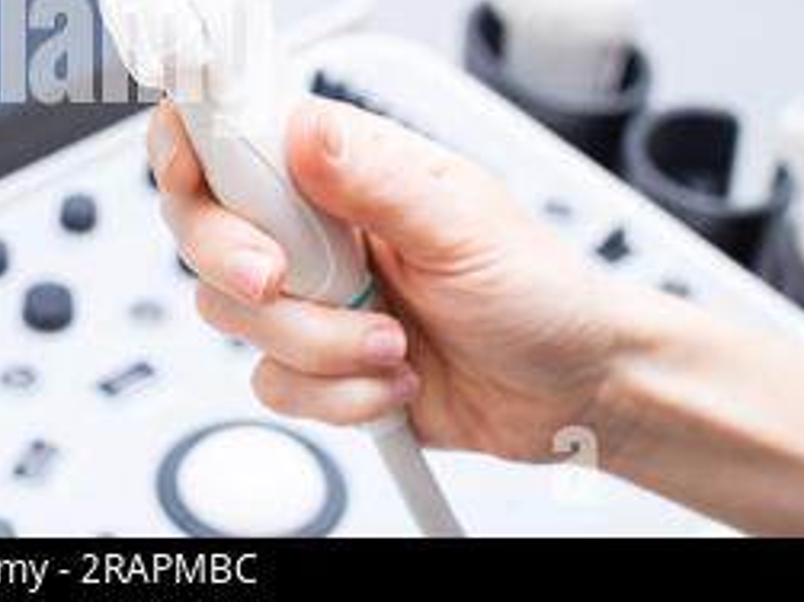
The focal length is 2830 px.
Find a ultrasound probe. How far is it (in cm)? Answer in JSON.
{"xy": [241, 104], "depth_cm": 79.5}
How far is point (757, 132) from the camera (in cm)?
122.7
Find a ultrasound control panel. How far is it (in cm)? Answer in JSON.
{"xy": [62, 373], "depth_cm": 102.1}
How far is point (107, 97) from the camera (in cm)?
108.9
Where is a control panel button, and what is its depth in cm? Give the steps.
Pixel: (251, 485)
Opposite edges: (161, 478), (344, 491)
Size in pixels = √((344 − 161)² + (491 − 478)²) = 183 px
Real size ≈ 6.2 cm
Distance from the camera = focal length × real size / size in pixels = 2830 × 6.2 / 183 = 95.9 cm
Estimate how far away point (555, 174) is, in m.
1.08
